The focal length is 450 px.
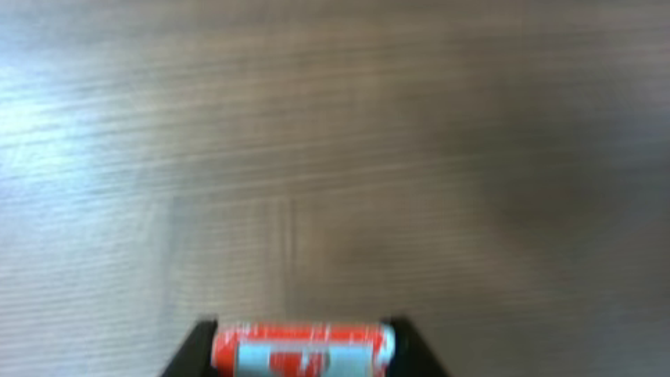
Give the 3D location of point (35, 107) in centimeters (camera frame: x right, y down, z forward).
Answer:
(-8.5, -2.3, 12.2)

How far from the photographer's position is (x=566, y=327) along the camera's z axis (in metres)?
0.15

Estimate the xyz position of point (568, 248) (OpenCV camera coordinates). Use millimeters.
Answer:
(73, 19, 145)

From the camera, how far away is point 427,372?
70mm

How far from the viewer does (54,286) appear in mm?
127

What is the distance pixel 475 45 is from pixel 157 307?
0.402 ft

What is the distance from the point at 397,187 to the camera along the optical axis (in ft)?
0.45

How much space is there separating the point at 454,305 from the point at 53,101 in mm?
133

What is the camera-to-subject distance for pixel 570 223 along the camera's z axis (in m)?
0.14

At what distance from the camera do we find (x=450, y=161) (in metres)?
0.14

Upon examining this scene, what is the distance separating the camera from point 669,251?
5.90 inches

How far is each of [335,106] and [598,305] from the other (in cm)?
10.6

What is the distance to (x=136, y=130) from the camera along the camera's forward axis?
12.6cm

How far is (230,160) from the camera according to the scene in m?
0.13

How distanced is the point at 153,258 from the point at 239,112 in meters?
0.05

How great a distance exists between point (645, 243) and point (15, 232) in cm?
19.3

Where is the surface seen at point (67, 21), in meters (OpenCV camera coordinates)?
(-0.075, -0.047, 0.121)

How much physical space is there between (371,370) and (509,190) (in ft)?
0.28
